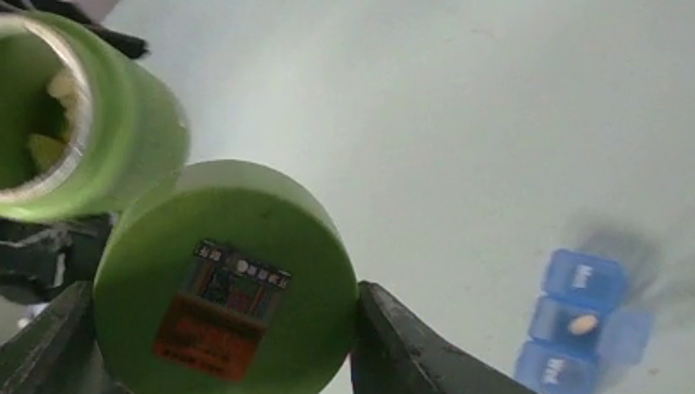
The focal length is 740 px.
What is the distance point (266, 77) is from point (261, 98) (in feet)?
0.064

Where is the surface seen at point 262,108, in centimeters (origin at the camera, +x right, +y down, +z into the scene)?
(-7.4, -7.6, 63.4)

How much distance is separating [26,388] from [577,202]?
17.47 inches

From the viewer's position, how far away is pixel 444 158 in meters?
0.542

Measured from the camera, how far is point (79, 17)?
24.4cm

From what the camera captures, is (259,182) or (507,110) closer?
(259,182)

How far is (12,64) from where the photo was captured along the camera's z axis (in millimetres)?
166

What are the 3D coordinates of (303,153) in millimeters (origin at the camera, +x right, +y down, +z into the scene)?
(-37, -35, 599)

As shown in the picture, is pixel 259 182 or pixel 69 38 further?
pixel 69 38

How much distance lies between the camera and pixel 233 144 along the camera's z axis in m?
0.636

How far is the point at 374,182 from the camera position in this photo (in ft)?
1.839

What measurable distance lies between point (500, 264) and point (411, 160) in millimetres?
104

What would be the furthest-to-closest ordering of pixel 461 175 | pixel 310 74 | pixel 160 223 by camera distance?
pixel 310 74, pixel 461 175, pixel 160 223

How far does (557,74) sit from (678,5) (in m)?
0.081

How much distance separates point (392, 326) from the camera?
0.113m

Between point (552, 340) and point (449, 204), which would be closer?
point (552, 340)

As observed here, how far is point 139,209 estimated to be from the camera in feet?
0.412

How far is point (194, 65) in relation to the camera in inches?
27.22

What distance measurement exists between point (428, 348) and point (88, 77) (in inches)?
3.76

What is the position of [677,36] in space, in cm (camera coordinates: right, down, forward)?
(20.4, -10.0, 49.9)

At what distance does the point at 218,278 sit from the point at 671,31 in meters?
0.452

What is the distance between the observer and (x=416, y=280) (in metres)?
0.520

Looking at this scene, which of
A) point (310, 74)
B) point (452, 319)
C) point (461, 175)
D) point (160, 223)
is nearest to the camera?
point (160, 223)
